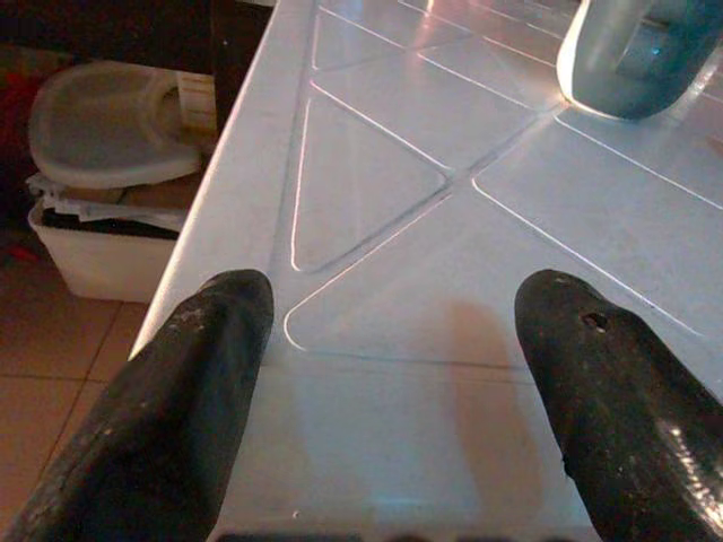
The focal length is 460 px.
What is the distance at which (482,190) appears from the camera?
0.186 m

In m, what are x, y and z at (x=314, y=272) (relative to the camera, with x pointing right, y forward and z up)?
(-0.015, 0.133, 0.000)

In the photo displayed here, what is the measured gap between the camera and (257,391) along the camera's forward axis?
0.102 meters

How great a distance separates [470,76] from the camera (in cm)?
29.4

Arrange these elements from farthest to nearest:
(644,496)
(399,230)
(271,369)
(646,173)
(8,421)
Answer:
1. (8,421)
2. (646,173)
3. (399,230)
4. (271,369)
5. (644,496)

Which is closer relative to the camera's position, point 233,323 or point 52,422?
point 233,323

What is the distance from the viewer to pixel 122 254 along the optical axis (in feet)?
2.725

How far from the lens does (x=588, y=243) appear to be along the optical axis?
0.172m

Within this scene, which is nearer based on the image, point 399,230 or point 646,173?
point 399,230

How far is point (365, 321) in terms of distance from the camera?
0.401 ft

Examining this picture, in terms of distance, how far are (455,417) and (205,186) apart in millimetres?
110

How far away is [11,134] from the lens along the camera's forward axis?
2.932ft

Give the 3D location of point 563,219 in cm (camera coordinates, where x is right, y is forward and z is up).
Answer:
(7.8, 18.1, 2.0)

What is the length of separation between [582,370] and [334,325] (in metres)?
0.064

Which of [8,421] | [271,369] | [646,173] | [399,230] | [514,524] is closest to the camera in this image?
[514,524]

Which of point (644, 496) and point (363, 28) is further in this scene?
point (363, 28)

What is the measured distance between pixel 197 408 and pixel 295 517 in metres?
0.035

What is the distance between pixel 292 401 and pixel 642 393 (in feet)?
0.222

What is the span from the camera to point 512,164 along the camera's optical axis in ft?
0.687

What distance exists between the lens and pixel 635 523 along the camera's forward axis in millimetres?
59

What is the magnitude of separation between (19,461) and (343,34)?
31.84 inches

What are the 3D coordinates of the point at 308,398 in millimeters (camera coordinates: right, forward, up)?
(-13, 103, -28)

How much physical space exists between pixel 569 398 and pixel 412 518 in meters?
0.038
